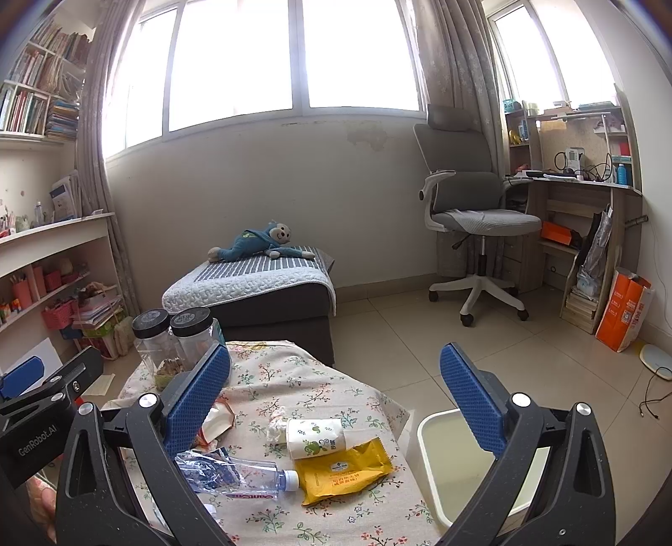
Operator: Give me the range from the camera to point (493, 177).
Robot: 1184 millimeters.
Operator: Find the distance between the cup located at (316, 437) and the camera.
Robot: 300 millimeters.
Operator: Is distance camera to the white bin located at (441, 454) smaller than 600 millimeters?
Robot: Yep.
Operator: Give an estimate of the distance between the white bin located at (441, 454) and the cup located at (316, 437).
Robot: 240 millimeters.
